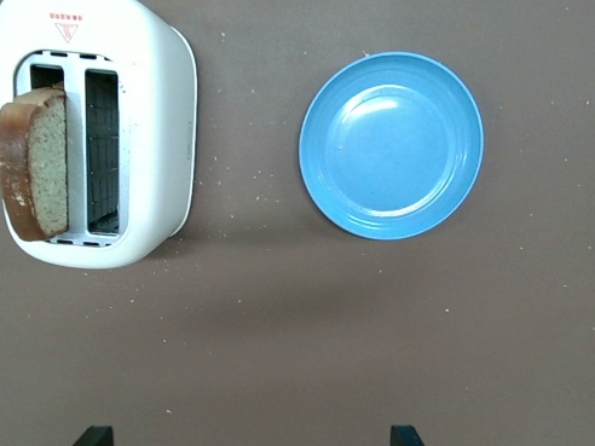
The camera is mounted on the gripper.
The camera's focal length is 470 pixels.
Can you tell me if the blue plate at 391,148 is narrow enough for a gripper that opens to 50 cm?
[A] No [B] Yes
B
Horizontally, relative to the brown crust at 19,114, is the blue plate at 391,148 left or right in the picture?
[A] right [B] left
A
Benchmarked against the blue plate at 391,148, is the brown crust at 19,114 farther or closer from the viewer's standpoint?
[A] closer [B] farther
A
